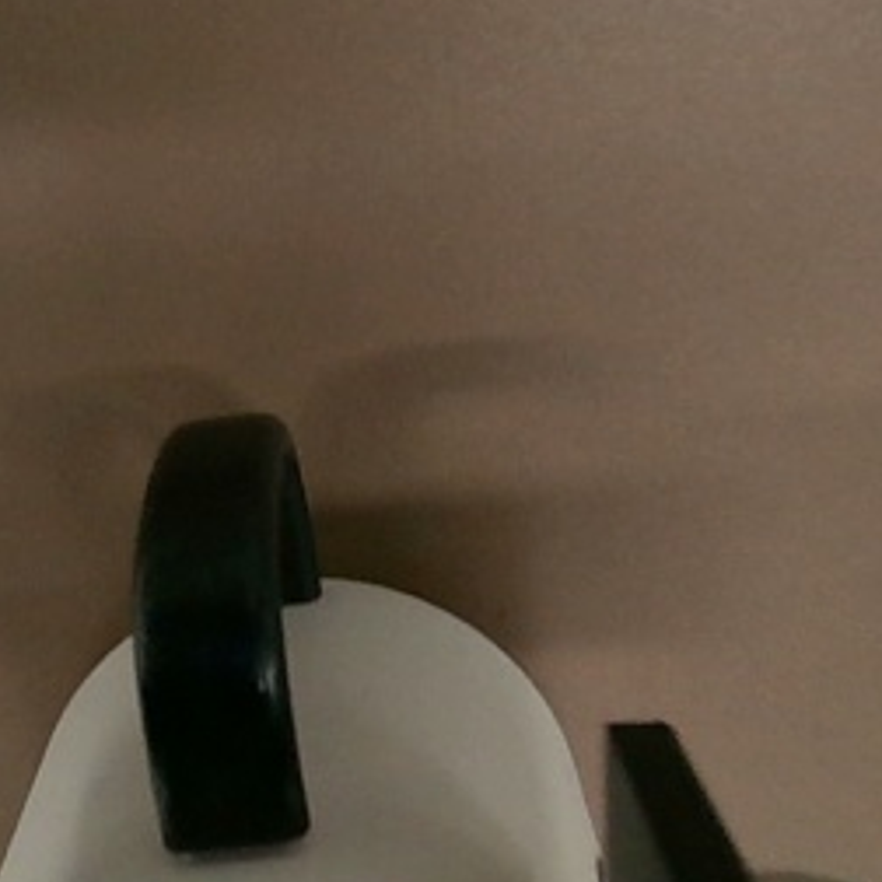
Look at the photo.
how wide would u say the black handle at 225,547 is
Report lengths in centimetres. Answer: The real width of the black handle at 225,547 is roughly 1.5 cm.
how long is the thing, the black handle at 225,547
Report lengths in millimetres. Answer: The maximum extent of the black handle at 225,547 is roughly 50 mm.
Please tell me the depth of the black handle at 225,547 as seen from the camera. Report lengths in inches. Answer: Along the camera's viewing axis, the black handle at 225,547 is 5.7 in out.
